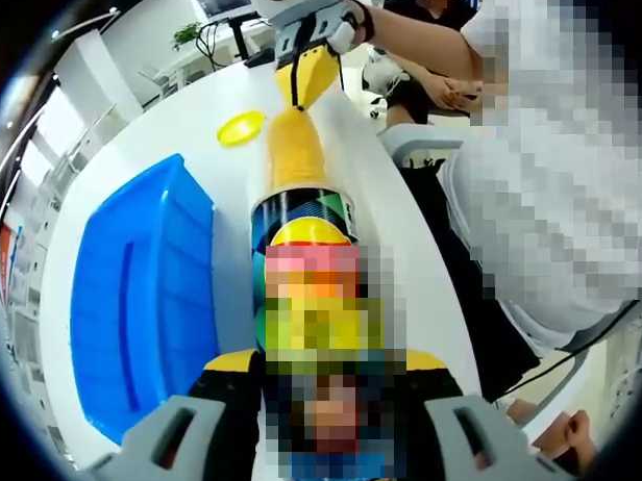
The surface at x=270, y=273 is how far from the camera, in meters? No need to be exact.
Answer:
~0.10 m.
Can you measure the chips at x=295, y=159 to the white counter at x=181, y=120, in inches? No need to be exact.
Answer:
~15 in.
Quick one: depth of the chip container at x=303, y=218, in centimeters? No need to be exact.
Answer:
~11 cm.
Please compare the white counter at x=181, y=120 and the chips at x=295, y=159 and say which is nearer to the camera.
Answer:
The chips.
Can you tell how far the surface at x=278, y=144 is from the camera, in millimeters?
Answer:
~138 mm.
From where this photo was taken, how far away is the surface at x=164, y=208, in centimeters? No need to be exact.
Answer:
~12 cm.
